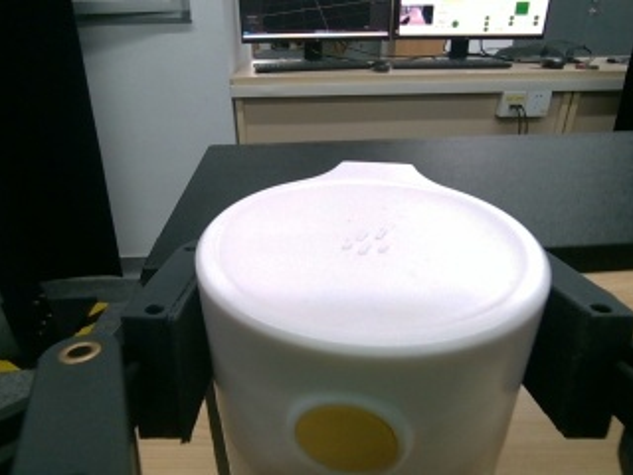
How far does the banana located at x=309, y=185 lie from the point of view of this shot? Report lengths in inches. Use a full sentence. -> I don't see a banana.
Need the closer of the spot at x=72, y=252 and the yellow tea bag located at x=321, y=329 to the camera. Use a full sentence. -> I don't see the yellow tea bag anywhere in the frame.
